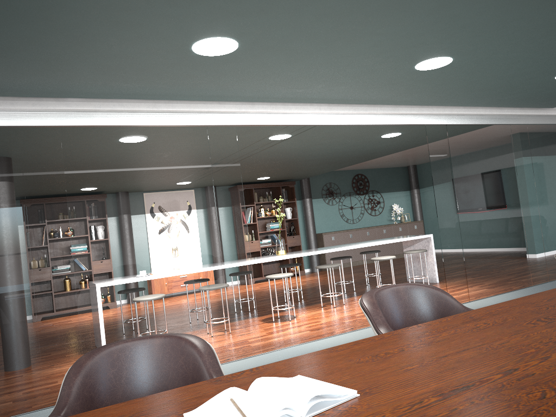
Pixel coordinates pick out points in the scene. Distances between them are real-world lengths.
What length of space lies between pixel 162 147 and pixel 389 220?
918 centimetres

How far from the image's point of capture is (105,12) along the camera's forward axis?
2.04 metres

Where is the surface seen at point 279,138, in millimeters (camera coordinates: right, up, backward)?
(15, 769, -5308)

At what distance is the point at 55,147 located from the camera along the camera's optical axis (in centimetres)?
316

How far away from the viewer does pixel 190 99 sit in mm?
3458

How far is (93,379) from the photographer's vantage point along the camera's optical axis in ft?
4.30

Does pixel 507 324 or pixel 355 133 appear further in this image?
pixel 355 133

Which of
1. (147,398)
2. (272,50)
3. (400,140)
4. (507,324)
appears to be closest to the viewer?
(147,398)

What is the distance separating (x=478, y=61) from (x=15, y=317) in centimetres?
349

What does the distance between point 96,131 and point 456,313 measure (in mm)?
2592

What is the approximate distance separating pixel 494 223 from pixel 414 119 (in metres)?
1.46

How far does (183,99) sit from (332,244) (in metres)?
7.53

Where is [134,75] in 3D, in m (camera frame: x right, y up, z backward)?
(-0.84, 0.79, -2.84)

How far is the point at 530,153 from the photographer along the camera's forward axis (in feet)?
17.8

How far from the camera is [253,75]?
3.10 metres

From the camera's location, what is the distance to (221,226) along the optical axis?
3.66m

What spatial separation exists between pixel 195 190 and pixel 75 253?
934 millimetres

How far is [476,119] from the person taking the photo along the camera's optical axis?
16.5 feet

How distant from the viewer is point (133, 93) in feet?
10.4

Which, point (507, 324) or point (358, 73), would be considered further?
point (358, 73)

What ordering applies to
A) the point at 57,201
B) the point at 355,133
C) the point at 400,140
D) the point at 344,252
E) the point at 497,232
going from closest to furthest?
1. the point at 57,201
2. the point at 497,232
3. the point at 355,133
4. the point at 400,140
5. the point at 344,252

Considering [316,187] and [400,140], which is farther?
[316,187]

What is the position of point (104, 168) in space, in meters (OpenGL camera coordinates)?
(-1.19, 0.28, -3.30)
